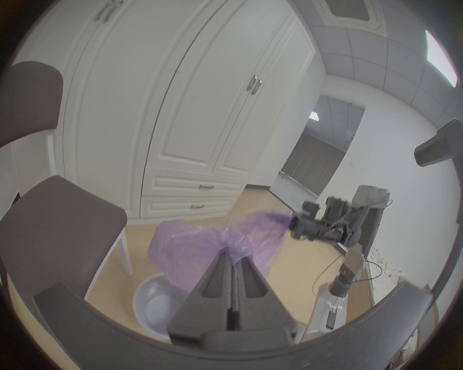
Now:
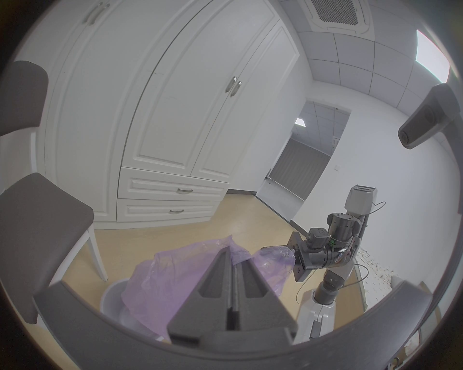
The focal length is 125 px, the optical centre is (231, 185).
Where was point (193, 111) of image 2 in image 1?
[215, 110]
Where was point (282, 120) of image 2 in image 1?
[298, 115]
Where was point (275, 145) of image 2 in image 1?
[289, 140]
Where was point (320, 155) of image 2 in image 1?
[333, 150]
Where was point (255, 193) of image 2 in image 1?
[269, 187]
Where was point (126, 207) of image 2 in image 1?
[150, 204]
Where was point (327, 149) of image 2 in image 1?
[341, 144]
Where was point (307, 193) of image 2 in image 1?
[320, 188]
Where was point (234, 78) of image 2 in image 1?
[254, 76]
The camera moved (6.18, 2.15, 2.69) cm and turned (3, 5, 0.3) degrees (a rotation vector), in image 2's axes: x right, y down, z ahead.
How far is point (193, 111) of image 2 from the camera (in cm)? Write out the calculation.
Match in image 1: (215, 110)
Lens distortion: too large to triangulate
Estimated depth ≈ 55.7 cm
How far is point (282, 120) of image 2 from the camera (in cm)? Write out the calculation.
Match in image 1: (298, 115)
Lens distortion: too large to triangulate
Estimated depth ≈ 195.7 cm
